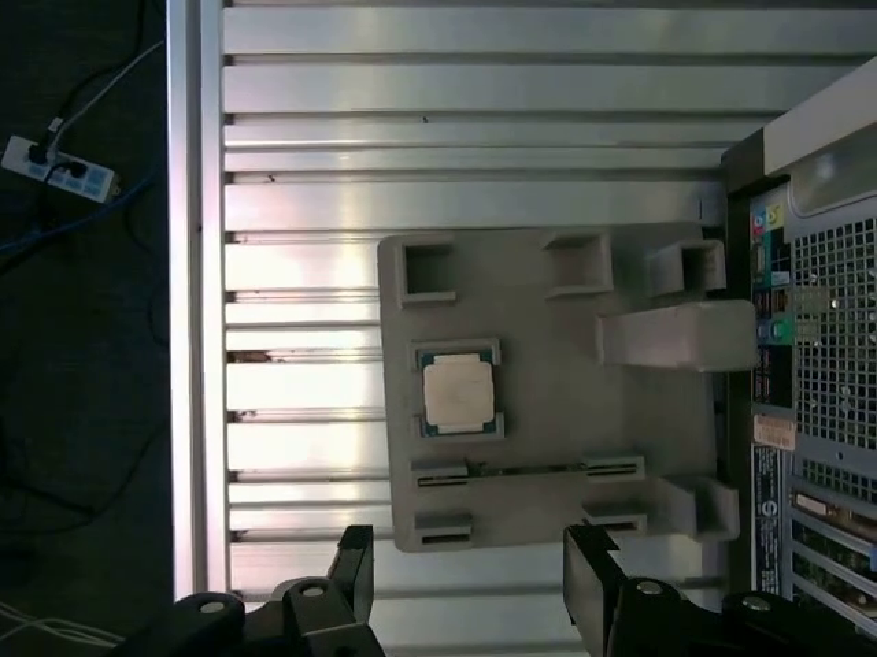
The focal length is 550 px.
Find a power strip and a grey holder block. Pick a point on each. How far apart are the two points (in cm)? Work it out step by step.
Power strip: at (99, 185), depth ≈ 115.5 cm
Grey holder block: at (707, 336), depth ≈ 21.9 cm
Offset in the image plane ≈ 89.5 cm
Depth offset = 115.5 - 21.9 = 93.6 cm
Straight-line distance = √(offset in the image plane² + depth offset²) = √(89.5² + 93.6²) = 129.5 cm
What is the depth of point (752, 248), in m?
0.343
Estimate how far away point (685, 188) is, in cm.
36.6
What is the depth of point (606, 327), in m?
0.345
